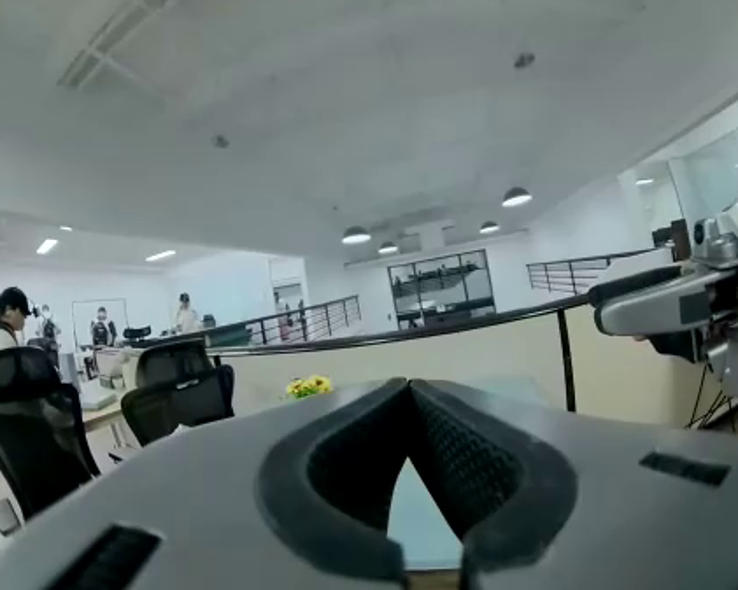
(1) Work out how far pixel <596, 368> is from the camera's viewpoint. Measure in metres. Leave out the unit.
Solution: 0.981
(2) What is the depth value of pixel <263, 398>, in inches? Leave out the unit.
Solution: 57.4
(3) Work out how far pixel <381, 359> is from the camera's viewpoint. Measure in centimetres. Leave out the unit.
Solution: 125.1
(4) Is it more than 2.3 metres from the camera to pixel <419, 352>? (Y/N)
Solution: N
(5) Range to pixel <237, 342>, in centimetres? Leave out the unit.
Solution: 391.1
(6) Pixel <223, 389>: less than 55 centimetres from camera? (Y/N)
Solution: N
